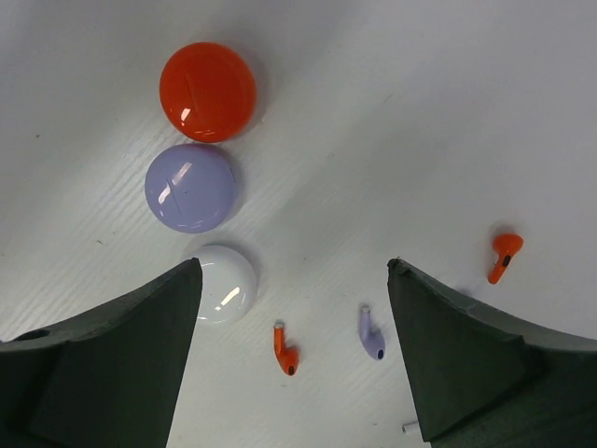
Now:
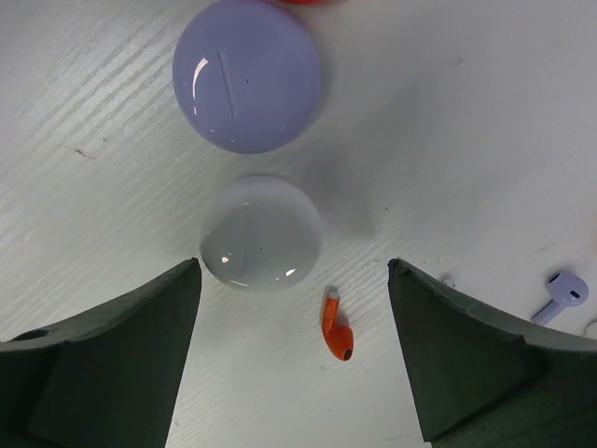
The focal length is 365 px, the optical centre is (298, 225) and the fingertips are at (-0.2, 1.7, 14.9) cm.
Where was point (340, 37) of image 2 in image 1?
[248, 155]
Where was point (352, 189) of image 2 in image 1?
[276, 248]
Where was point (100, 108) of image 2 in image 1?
[110, 214]
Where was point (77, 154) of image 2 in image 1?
[98, 243]
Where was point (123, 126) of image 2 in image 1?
[124, 223]
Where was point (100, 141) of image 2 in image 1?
[111, 234]
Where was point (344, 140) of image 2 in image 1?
[264, 217]
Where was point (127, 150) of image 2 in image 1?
[127, 238]
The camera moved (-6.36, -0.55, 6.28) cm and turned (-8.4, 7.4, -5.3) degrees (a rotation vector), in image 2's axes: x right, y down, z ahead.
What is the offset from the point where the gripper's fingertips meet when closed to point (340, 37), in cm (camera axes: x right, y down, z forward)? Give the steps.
Match in image 1: (248, 155)
Lens distortion: small
Corrected for the turn = (248, 155) rotated by (8.4, -7.4, 5.3) degrees = (205, 88)
Disparity in x = 205 − 340 = -135 px
Pixels from centre = 205 − 298 = -93 px
Depth = (focal length × move right − pixels from centre × move ahead) / disparity = (365 × (-6.36) − (-93) × 6.28) / (-135) = (-2321.4 − (-584.04)) / (-135) = -1737.36 / (-135) = 12.9 cm
Right of the camera = (x − centre x) × depth / focal length = (340 − 298) × 12.9 / 365 = 1.5 cm
Down from the camera = (y − centre y) × depth / focal length = (37 − 225) × 12.9 / 365 = -6.6 cm
Offset = (right, down, depth) − fingertips = (1.5, -6.6, 12.9) − (-0.2, 1.7, 14.9) = (1.7, -8.3, -2.0) cm
Between the fingers? no
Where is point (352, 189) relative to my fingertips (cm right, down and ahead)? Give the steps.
Match in image 1: (276, 248)
Lens distortion: small
Corrected for the turn = (276, 248) rotated by (8.4, -7.4, 5.3) degrees = (228, 190)
Disparity in x = 228 − 352 = -124 px
Pixels from centre = 228 − 298 = -70 px
Depth = (focal length × move right − pixels from centre × move ahead) / disparity = (365 × (-6.36) − (-70) × 6.28) / (-124) = (-2321.4 − (-439.6)) / (-124) = -1881.8 / (-124) = 15.2 cm
Right of the camera = (x − centre x) × depth / focal length = (352 − 298) × 15.2 / 365 = 2.2 cm
Down from the camera = (y − centre y) × depth / focal length = (189 − 225) × 15.2 / 365 = -1.5 cm
Offset = (right, down, depth) − fingertips = (2.2, -1.5, 15.2) − (-0.2, 1.7, 14.9) = (2.4, -3.2, 0.3) cm
Between the fingers? no
